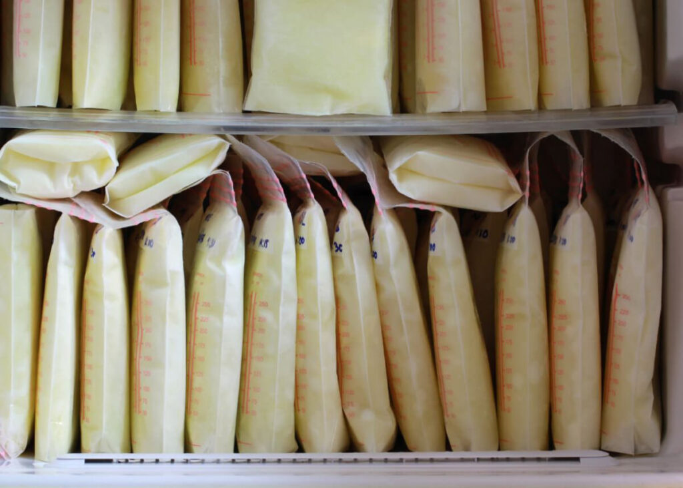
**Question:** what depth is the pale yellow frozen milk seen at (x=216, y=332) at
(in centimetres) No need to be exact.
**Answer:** The depth is 55 cm.

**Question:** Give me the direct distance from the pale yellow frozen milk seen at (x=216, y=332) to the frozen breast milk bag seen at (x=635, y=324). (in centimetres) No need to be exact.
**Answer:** approx 22 cm

